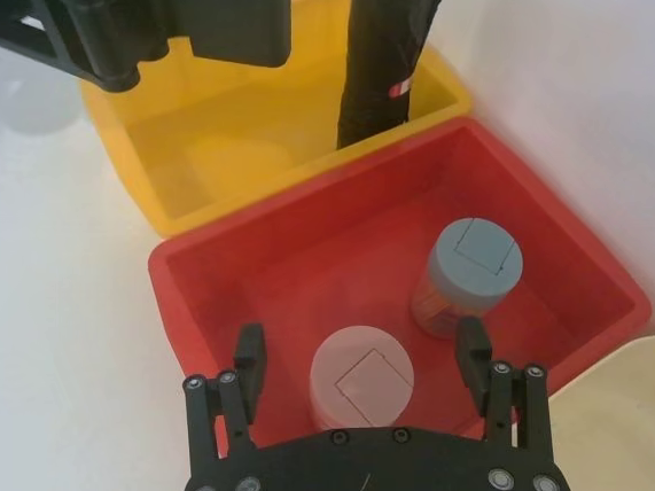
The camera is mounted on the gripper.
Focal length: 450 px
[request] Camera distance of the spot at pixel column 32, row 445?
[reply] 27.0 cm
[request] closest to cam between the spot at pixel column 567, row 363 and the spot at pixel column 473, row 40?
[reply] the spot at pixel column 567, row 363
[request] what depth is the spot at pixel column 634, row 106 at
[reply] 23.6 cm
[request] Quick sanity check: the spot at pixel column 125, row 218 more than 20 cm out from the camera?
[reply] yes
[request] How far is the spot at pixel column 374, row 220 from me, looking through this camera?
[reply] 34.5 cm
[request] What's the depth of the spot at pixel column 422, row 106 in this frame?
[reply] 34.9 cm
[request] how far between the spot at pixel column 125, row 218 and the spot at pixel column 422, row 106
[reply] 24.0 cm
